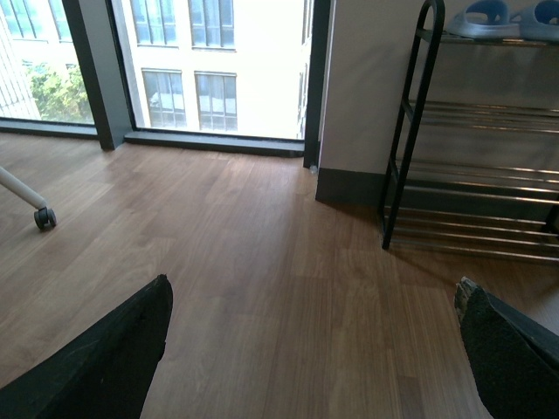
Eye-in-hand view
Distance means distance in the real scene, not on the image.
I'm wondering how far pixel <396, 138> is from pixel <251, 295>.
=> Roughly 61.4cm.
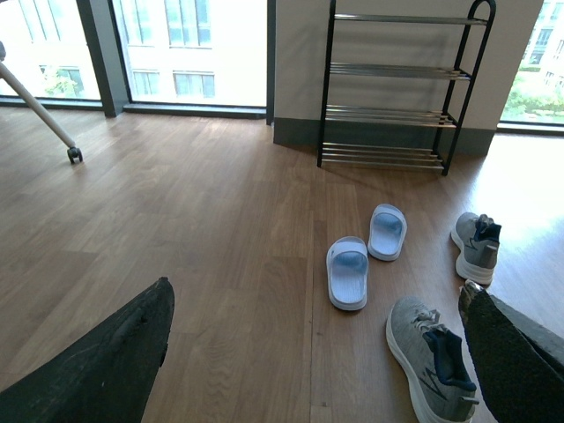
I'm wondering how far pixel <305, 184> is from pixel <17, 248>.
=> Roughly 85.3cm.
